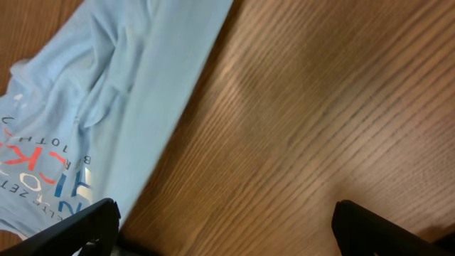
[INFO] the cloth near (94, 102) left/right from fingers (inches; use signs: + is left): 6.3
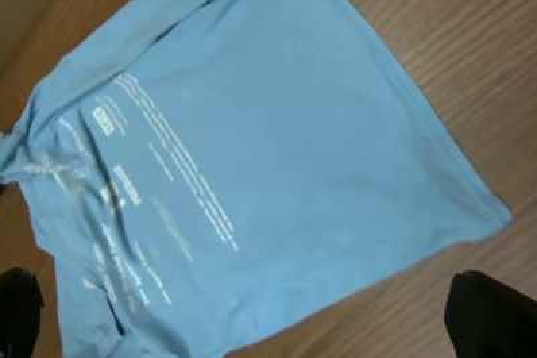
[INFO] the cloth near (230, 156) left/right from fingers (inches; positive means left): 0.7
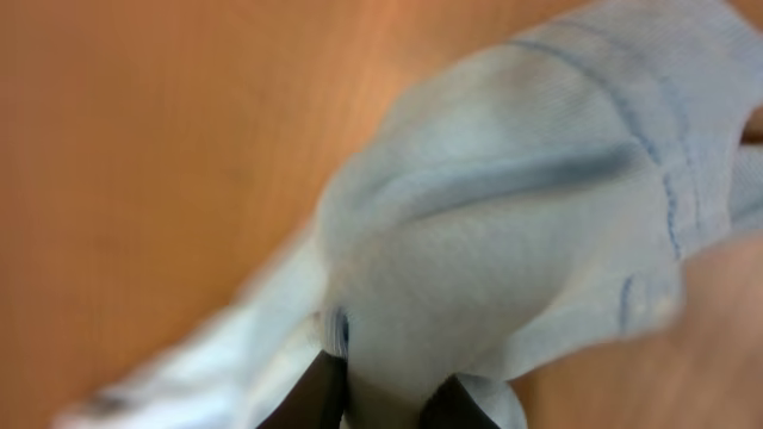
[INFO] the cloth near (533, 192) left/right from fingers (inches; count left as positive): -2.0
